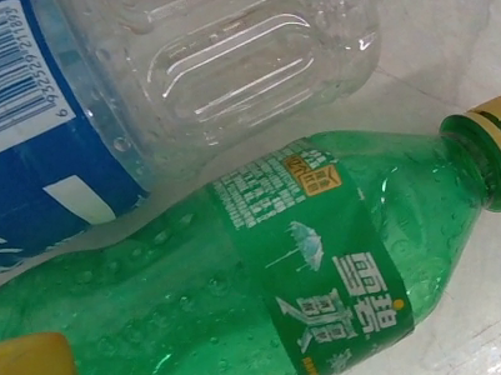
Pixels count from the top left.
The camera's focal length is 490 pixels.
Query: Looking at a see-through print of this image from behind, is the green bottle at (309, 259) to the right or left of the Pocari bottle at (78, 90)?
Result: Left
Query: From the camera's view, which side of the Pocari bottle at (78, 90) should you push, right or left, to slide it away from the green bottle at (309, 259)?
Result: Right
Query: If the robot collected items in top-down order as shown in the photo, which of the green bottle at (309, 259) or the Pocari bottle at (78, 90) would be collected later?
Result: The green bottle
